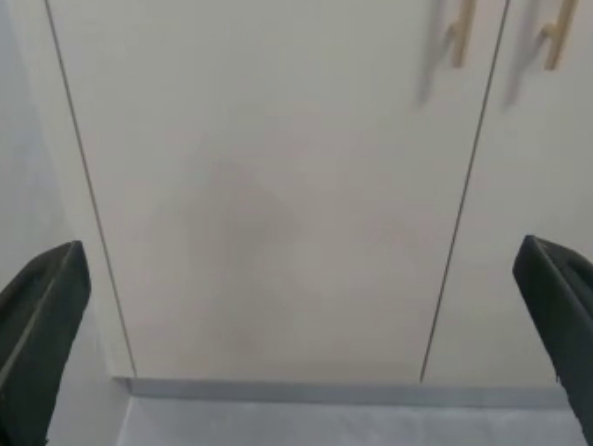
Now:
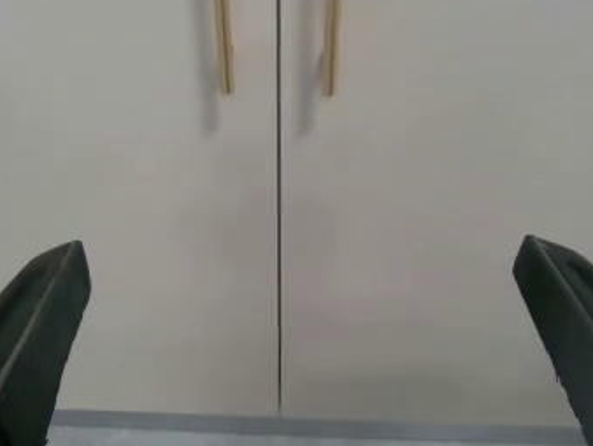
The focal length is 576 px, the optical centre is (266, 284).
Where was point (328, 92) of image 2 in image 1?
[550, 66]
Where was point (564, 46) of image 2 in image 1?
out of view
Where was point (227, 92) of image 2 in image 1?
[456, 66]
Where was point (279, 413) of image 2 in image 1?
[421, 382]
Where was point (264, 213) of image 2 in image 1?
[461, 182]
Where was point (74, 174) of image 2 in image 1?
[290, 145]
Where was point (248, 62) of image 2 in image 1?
[481, 38]
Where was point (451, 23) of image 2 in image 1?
out of view
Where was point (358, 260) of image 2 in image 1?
[538, 227]
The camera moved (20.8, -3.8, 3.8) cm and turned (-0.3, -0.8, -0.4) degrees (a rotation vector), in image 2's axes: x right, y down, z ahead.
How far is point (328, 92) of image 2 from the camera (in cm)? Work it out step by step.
Match in image 1: (550, 66)
Lens distortion: small
With the camera's turn undone = (550, 66) rotated by (0.3, 0.8, 0.4) degrees = (562, 63)
Parallax in x = 562 − 328 = 234 px
Pixels from centre = 562 − 266 = 296 px
Depth = (focal length × move right − pixels from centre × move ahead) / parallax = (576 × 20.8 − 296 × 3.8) / 234 = (11980.8 − 1124.8) / 234 = 10856 / 234 = 46.4 cm
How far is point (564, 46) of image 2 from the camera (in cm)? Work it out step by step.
Match in image 1: out of view, so can't triangulate
Depth ≈ 42.9 cm
